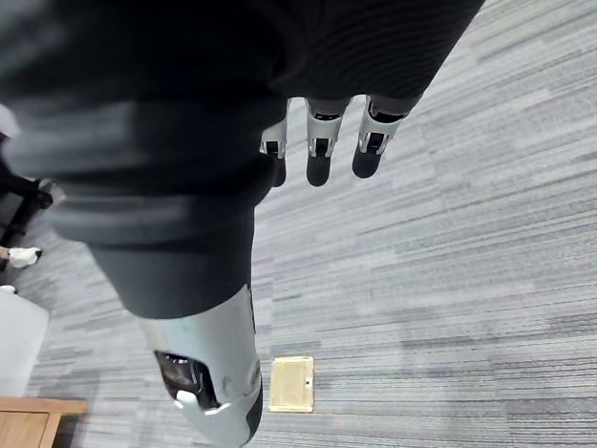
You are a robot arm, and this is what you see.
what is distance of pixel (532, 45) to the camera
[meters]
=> Approximately 0.792 m.
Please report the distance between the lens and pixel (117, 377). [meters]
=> Roughly 1.020 m.
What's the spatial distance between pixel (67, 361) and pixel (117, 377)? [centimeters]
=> It's about 45.1 cm.
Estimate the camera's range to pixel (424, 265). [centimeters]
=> It's 65.6 cm away.
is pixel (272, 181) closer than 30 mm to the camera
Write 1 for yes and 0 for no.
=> 0
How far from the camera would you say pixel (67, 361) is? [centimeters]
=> Around 124.9 cm.
